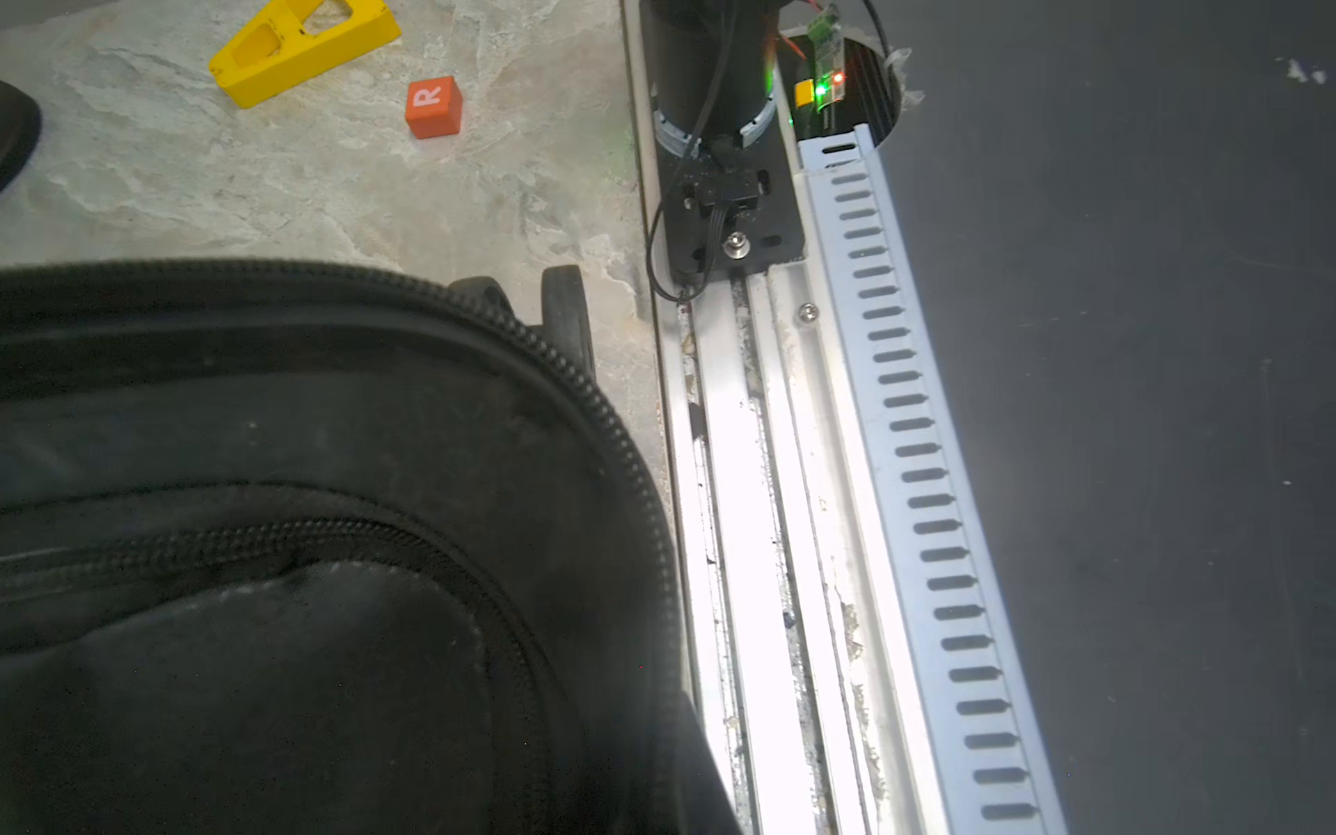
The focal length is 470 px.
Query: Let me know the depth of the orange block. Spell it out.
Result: Twenty-nine centimetres.
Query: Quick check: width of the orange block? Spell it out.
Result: Three centimetres.
